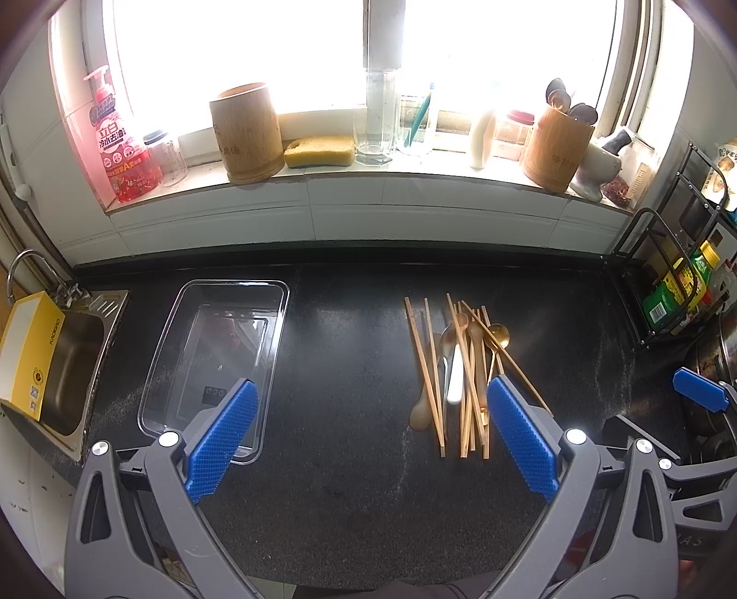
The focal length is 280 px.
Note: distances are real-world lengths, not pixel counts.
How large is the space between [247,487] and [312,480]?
0.090m

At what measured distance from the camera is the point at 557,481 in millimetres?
52

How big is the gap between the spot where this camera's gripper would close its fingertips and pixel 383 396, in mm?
258

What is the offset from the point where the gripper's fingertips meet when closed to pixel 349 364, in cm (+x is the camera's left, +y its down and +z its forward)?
(2.8, 5.9, 26.6)

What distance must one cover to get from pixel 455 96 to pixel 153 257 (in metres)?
0.668

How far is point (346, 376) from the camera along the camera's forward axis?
1.267 feet

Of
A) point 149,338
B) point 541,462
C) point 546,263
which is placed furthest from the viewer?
point 546,263

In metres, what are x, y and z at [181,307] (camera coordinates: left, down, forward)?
(0.320, 0.014, 0.406)

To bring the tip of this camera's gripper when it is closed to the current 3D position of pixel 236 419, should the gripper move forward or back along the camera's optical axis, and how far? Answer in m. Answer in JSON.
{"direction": "back", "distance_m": 0.040}

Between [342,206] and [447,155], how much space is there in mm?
197

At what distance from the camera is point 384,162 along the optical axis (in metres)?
0.393

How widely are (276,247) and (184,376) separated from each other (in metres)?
0.275

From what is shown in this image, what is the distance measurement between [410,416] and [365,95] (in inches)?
18.52

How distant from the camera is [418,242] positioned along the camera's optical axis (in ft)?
1.607

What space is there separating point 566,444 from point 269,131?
0.434m

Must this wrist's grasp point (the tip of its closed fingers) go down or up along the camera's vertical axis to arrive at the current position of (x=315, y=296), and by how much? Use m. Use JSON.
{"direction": "up", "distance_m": 0.038}

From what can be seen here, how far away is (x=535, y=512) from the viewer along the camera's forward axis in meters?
0.256

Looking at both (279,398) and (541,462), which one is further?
(279,398)

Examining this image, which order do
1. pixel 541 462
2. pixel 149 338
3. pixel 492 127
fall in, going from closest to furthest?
pixel 541 462
pixel 492 127
pixel 149 338

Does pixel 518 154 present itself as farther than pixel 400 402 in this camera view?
Yes

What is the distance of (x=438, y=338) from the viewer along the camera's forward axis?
42.0cm

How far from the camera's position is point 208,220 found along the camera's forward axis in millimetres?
435

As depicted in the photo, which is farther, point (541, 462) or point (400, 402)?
point (400, 402)

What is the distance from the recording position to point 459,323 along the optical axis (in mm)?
426

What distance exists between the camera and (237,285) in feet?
1.406

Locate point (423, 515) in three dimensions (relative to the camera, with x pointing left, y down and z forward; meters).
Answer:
(-0.067, 0.268, 0.271)

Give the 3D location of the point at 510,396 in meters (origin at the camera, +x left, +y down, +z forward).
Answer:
(-0.052, 0.036, 0.091)
